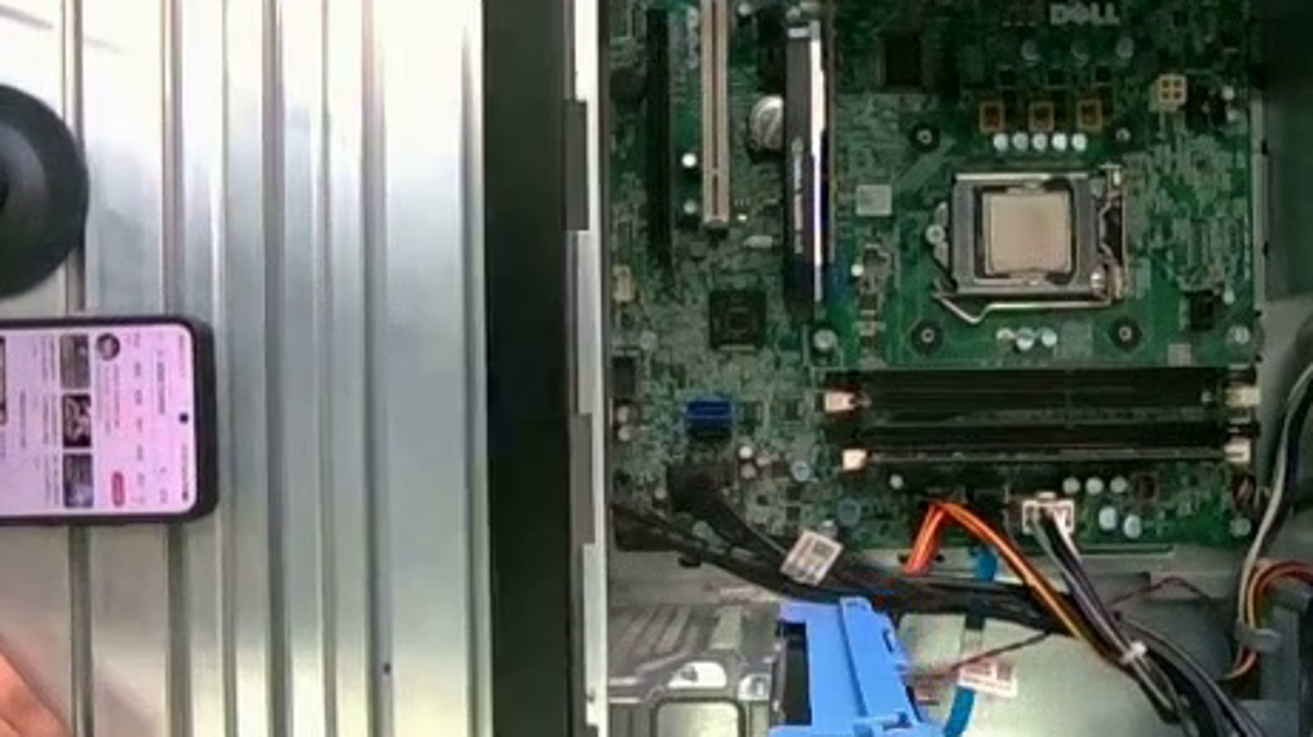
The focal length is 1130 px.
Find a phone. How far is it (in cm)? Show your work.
Location: (41, 419)
Opposite edges: (45, 320), (49, 522)
Size in pixels = √((49 − 45)² + (522 − 320)²) = 202 px
True size ≈ 7.8 cm
Depth = focal length × true size / size in pixels = 1130 × 7.8 / 202 = 43.6 cm
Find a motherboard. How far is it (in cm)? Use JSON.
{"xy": [935, 254], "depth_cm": 42.2}
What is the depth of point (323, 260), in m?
0.442
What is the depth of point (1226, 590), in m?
0.431
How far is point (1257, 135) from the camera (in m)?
0.433
